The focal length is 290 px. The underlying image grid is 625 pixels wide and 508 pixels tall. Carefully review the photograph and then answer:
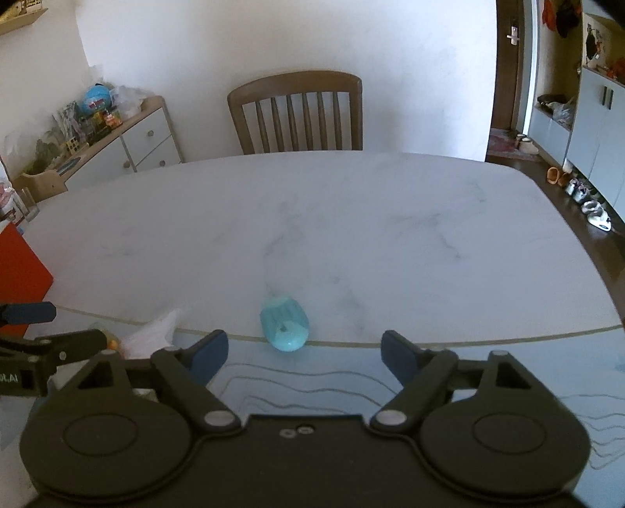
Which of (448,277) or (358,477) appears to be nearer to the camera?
(358,477)

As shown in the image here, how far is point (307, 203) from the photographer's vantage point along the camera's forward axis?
298 mm

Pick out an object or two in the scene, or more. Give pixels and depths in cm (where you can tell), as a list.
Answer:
- light blue mat (553, 368)
- light blue ribbed cylinder (284, 323): 18.3 cm

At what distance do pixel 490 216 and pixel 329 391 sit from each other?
0.760 feet

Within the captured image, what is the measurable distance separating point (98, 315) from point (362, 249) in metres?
0.260

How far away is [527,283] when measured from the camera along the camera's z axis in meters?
0.192

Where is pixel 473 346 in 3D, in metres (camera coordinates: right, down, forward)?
(0.111, 0.053, 0.167)

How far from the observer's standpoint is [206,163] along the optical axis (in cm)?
41.5

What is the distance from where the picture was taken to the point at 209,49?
76.9 centimetres

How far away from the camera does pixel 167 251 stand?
279 millimetres

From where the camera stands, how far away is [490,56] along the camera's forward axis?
65.1 centimetres

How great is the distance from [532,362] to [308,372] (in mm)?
157

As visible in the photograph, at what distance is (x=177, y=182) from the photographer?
387 millimetres

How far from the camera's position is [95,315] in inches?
9.06

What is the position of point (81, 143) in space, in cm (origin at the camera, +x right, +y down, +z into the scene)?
(-83.8, -46.0, 75.8)

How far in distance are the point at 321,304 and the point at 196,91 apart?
106.0cm

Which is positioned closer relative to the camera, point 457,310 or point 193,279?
point 457,310

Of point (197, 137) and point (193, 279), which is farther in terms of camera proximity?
point (197, 137)
